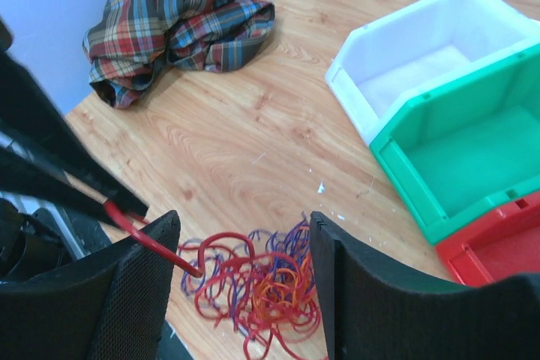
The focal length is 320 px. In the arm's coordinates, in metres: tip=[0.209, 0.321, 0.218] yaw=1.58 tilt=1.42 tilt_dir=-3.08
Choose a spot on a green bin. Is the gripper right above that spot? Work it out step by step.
Green bin: at (476, 145)
Where the gripper would land: (311, 302)
Gap right in the image ≈ 0.189 m
Gap up in the image ≈ 0.147 m
Image right, in the arm's axes = (cos(yaw), sin(yaw)) = (cos(1.58), sin(1.58)) = (-0.009, 1.000)
Image up, in the arm's axes = (-sin(yaw), cos(yaw)) = (-1.000, -0.009)
Move = gap right · image right + gap up · image up = 0.189 · (-0.009, 1.000) + 0.147 · (-1.000, -0.009) = (-0.149, 0.188) m
Target = tip + move = (0.209, 0.321) + (-0.149, 0.188) = (0.060, 0.509) m
Distance to move = √((-0.149)² + 0.188²) = 0.240 m
Lined up (within 0.02 m)? 0.240 ≥ 0.02, so no
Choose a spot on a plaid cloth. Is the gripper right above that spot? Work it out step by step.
Plaid cloth: at (187, 34)
Where the gripper would land: (311, 302)
Gap right in the image ≈ -0.155 m
Gap up in the image ≈ 0.398 m
Image right, in the arm's axes = (cos(yaw), sin(yaw)) = (cos(1.58), sin(1.58)) = (-0.009, 1.000)
Image up, in the arm's axes = (-sin(yaw), cos(yaw)) = (-1.000, -0.009)
Move = gap right · image right + gap up · image up = -0.155 · (-0.009, 1.000) + 0.398 · (-1.000, -0.009) = (-0.397, -0.159) m
Target = tip + move = (0.209, 0.321) + (-0.397, -0.159) = (-0.188, 0.162) m
Distance to move = √((-0.397)² + (-0.159)²) = 0.428 m
Lined up (within 0.02 m)? 0.428 ≥ 0.02, so no
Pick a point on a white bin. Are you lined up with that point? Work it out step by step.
White bin: at (436, 40)
Where the gripper would land: (311, 302)
Gap right in the image ≈ 0.187 m
Gap up in the image ≈ 0.298 m
Image right, in the arm's axes = (cos(yaw), sin(yaw)) = (cos(1.58), sin(1.58)) = (-0.009, 1.000)
Image up, in the arm's axes = (-sin(yaw), cos(yaw)) = (-1.000, -0.009)
Move = gap right · image right + gap up · image up = 0.187 · (-0.009, 1.000) + 0.298 · (-1.000, -0.009) = (-0.300, 0.184) m
Target = tip + move = (0.209, 0.321) + (-0.300, 0.184) = (-0.091, 0.505) m
Distance to move = √((-0.300)² + 0.184²) = 0.352 m
Lined up (within 0.02 m)? 0.352 ≥ 0.02, so no
